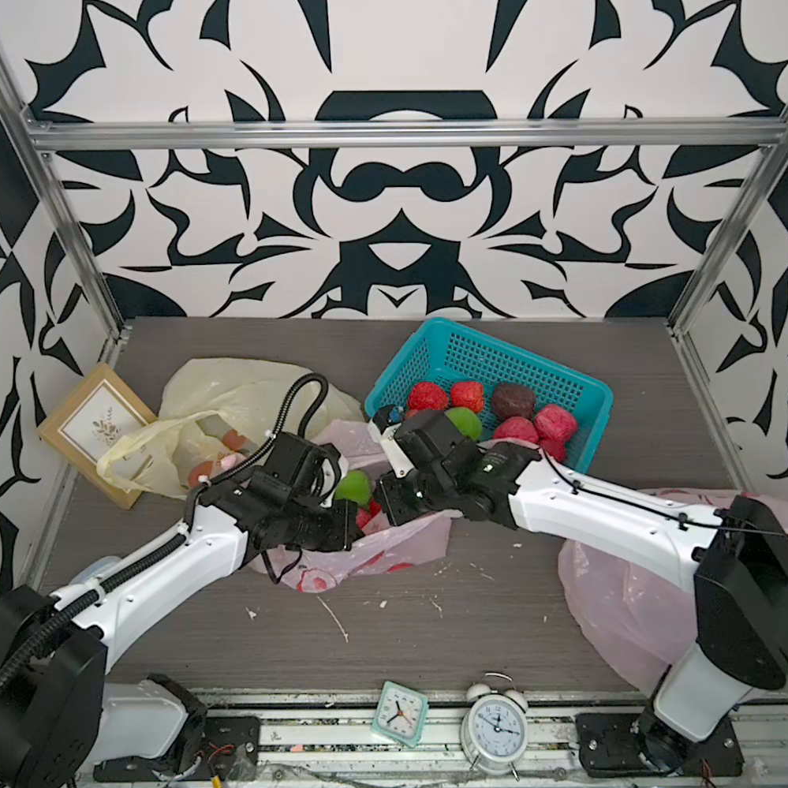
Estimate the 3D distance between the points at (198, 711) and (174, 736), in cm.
3.2
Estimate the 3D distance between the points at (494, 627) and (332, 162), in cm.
77.2
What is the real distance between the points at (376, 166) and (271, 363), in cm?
38.3
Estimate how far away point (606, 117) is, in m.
0.94
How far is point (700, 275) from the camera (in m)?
1.17
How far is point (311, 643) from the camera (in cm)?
84.4
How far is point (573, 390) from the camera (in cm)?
102.9
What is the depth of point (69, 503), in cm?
101.6
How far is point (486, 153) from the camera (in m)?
0.99
